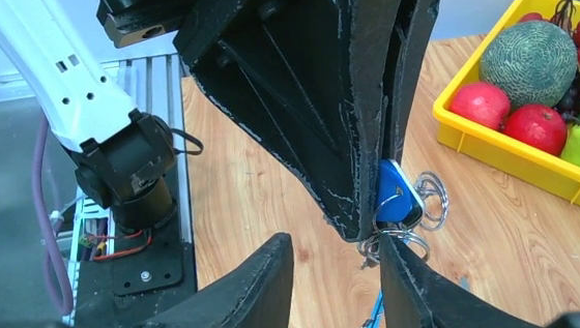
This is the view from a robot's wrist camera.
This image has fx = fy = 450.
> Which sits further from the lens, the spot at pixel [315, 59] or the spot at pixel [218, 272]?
the spot at pixel [218, 272]
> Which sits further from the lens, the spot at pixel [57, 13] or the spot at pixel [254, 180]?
the spot at pixel [254, 180]
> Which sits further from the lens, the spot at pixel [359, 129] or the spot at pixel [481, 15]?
the spot at pixel [481, 15]
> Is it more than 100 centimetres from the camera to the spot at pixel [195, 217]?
no
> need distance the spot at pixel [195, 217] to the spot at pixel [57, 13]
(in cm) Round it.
25 centimetres
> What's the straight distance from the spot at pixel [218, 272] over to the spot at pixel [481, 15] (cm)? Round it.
63 centimetres
